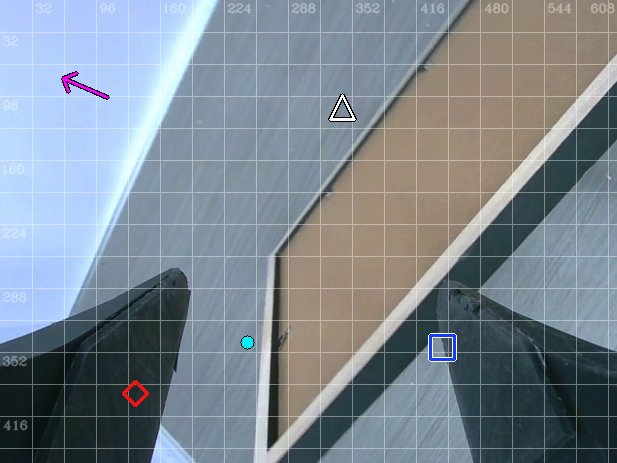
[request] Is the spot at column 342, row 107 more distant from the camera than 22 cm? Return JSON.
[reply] {"estimate": true}
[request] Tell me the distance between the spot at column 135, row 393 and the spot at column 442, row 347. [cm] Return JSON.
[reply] {"estimate_cm": 41.5}
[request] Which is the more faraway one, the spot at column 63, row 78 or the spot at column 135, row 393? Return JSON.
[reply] {"estimate": "spot at column 63, row 78"}
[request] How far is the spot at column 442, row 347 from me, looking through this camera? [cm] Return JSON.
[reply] {"estimate_cm": 46.2}
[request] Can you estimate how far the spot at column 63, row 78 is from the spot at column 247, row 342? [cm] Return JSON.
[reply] {"estimate_cm": 42.3}
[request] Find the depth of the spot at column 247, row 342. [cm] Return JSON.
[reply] {"estimate_cm": 57.6}
